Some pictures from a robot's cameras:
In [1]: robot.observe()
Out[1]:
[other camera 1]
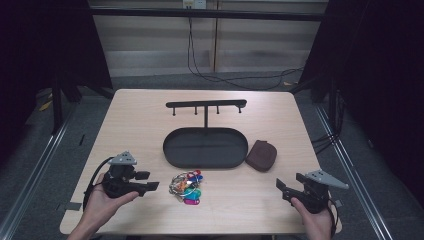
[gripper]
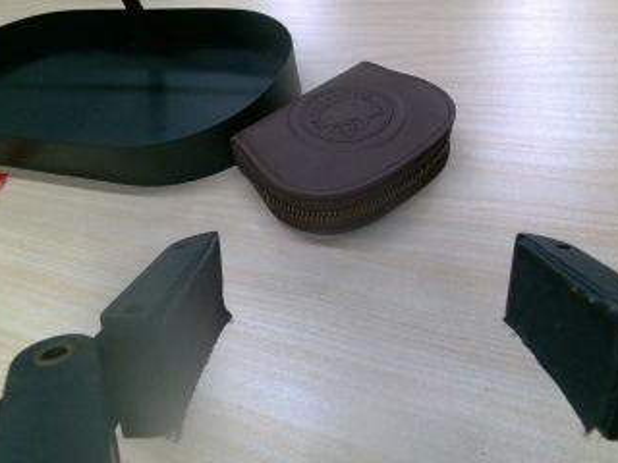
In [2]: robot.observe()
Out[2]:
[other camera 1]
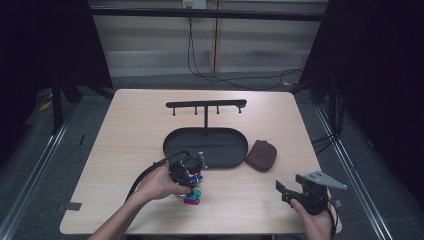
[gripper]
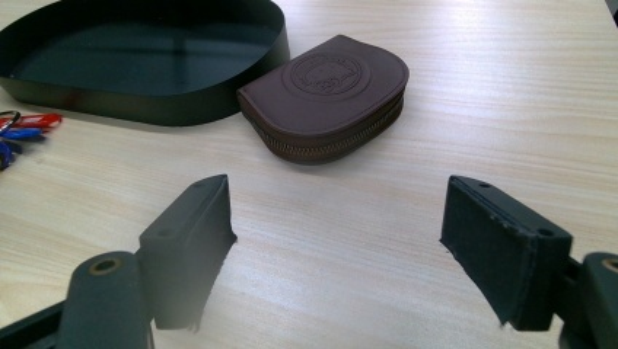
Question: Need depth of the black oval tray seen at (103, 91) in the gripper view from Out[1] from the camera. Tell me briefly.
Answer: I'd estimate 0.321m.

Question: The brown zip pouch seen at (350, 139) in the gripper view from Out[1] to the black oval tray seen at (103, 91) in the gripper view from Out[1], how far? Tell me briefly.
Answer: Roughly 0.220m in a straight line.

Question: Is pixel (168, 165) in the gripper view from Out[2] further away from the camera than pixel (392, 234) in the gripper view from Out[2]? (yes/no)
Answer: yes

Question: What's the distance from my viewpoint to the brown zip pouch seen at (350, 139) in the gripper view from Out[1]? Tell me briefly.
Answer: 0.201m.

